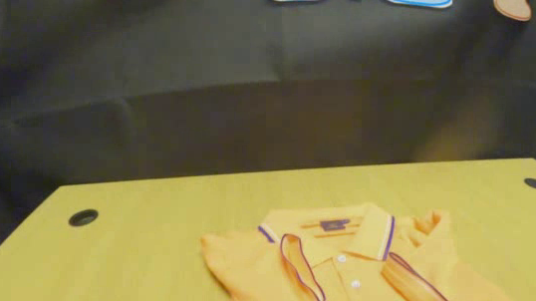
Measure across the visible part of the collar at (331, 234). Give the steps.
Actual span ≈ 16.4 cm
Edge pixels: (267, 239), (394, 230)
Span in the image = √((394 - 267)² + (239 - 230)²) = 127 px
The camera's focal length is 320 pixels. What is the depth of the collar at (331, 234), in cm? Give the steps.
Depth = focal length × actual span / span in the image = 320 × 16.4 / 127 = 41.3 cm
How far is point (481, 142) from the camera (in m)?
0.658
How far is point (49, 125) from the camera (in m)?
0.525
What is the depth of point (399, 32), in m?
0.526
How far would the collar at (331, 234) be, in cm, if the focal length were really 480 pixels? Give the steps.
Depth = focal length × actual span / span in the image = 480 × 16.4 / 127 = 62.0 cm
